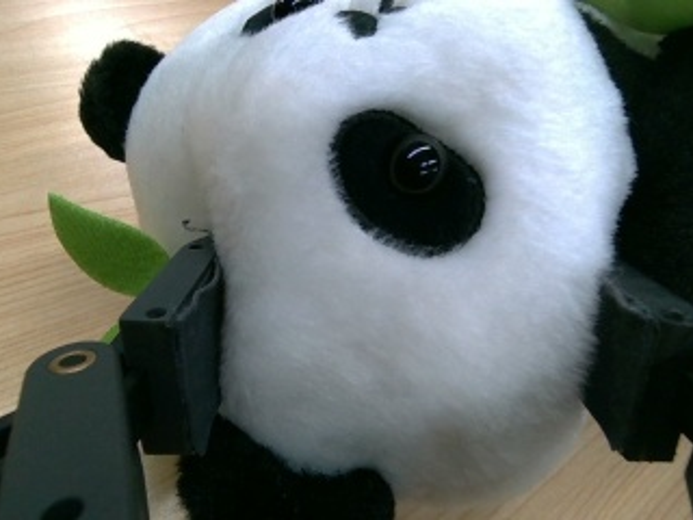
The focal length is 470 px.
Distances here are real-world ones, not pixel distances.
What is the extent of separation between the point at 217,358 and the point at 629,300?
67mm

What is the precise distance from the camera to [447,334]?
0.082 meters

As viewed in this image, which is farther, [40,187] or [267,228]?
[40,187]

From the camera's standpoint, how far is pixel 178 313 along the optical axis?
69mm

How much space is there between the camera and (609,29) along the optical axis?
0.088 meters

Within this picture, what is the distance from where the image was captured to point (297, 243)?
8.7cm

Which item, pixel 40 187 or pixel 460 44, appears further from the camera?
pixel 40 187

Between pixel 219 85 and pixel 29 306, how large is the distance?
4.13 inches

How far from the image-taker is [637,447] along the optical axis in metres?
0.070

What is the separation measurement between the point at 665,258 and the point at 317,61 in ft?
0.221

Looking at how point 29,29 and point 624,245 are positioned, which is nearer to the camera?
point 624,245

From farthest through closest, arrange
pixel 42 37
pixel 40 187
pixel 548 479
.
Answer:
pixel 42 37, pixel 40 187, pixel 548 479

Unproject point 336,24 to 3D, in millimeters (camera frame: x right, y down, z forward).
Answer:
(-2, -42, 85)

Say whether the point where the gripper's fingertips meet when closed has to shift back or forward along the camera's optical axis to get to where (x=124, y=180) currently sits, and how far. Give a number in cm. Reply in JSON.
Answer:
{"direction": "forward", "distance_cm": 6.8}

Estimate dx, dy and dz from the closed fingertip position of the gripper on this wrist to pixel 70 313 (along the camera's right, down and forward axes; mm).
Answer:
(-94, 9, 30)

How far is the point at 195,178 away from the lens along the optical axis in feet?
0.292

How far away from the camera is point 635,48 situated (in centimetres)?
8.6

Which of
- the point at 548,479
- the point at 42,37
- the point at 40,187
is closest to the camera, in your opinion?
the point at 548,479

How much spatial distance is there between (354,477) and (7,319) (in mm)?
120

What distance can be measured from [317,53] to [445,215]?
37mm

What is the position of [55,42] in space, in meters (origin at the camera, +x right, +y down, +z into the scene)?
(-0.142, -0.106, 0.226)

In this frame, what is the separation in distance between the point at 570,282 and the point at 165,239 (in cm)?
8.2

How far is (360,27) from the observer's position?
0.276ft

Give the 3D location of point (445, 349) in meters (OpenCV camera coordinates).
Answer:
(0.017, 0.016, 0.082)

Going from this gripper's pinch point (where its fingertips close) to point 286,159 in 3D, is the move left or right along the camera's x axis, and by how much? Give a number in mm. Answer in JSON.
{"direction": "left", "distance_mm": 19}

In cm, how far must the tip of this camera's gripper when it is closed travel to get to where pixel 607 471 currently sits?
10.3

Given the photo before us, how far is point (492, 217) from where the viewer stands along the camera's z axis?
0.081 metres
